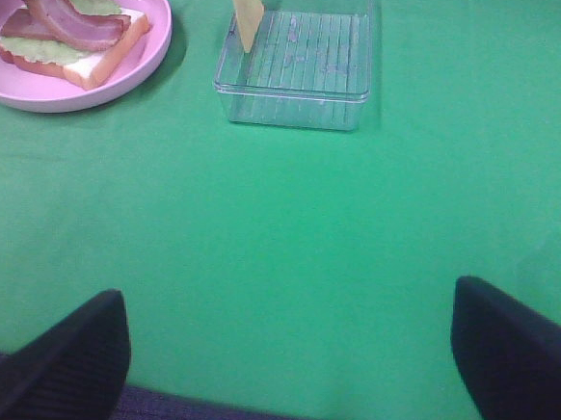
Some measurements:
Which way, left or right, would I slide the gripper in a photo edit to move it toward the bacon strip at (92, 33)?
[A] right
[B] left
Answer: [B] left
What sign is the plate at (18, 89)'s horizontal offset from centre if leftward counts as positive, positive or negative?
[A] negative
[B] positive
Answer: [B] positive
